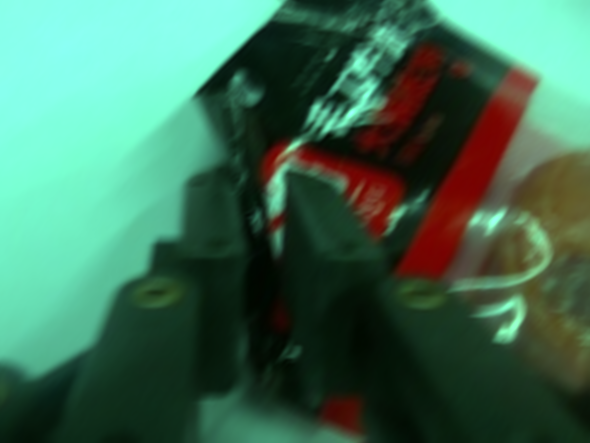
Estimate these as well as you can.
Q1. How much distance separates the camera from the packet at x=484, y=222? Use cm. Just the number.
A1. 10.9

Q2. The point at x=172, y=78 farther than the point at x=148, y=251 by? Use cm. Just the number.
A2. 2.5

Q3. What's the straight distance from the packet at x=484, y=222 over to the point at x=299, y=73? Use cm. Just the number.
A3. 4.8

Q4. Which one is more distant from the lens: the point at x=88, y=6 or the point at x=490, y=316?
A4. point at x=88, y=6

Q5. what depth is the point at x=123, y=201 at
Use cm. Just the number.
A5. 11.2

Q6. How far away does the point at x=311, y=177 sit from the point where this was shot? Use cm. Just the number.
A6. 10.1

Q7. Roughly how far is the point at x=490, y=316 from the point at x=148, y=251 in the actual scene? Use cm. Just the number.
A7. 6.7

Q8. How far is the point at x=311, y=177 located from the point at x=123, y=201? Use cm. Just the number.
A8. 4.2

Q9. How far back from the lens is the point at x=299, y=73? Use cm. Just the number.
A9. 11.2

